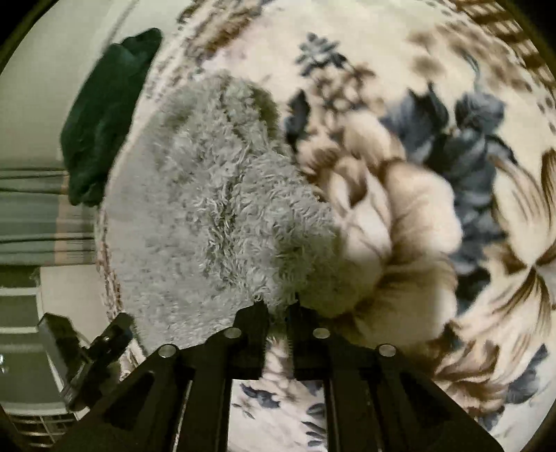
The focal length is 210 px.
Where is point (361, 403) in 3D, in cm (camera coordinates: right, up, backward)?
(2.2, -4.3, -3.9)

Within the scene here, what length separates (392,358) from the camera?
0.170 feet

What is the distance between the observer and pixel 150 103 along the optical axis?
19.2cm

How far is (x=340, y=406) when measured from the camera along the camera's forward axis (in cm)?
3.9

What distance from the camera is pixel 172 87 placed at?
0.150m

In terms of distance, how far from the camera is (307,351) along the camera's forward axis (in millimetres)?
64

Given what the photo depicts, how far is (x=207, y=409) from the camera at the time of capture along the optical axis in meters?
0.038

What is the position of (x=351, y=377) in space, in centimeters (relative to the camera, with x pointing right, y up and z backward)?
(2.1, -4.0, -4.8)

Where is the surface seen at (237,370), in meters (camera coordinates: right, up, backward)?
(-0.012, -0.044, -0.058)

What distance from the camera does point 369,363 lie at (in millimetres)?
53

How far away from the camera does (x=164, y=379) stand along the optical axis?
0.153 ft

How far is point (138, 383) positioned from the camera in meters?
0.044
